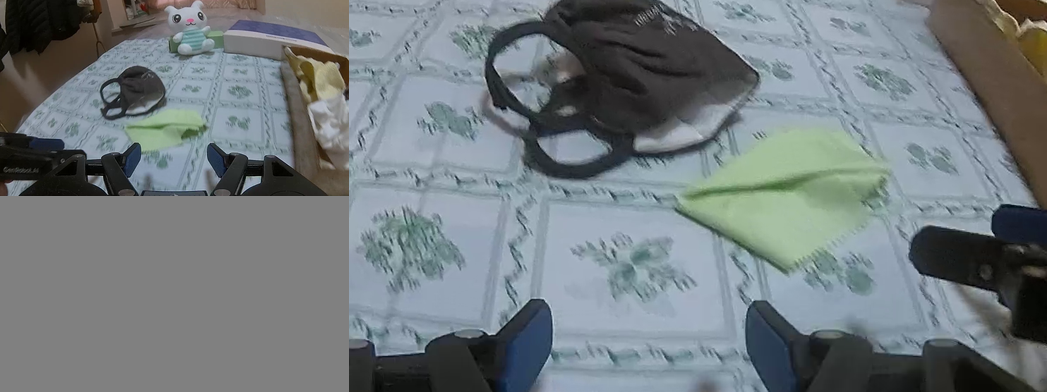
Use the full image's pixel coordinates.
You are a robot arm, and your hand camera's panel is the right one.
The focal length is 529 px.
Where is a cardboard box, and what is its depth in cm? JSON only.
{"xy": [1025, 95], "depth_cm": 32.3}
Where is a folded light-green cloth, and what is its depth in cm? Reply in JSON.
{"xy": [788, 187], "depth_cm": 27.2}
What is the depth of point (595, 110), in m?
0.283
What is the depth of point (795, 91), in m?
0.348
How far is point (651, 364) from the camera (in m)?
0.200
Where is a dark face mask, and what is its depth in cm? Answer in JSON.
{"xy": [636, 73], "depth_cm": 27.0}
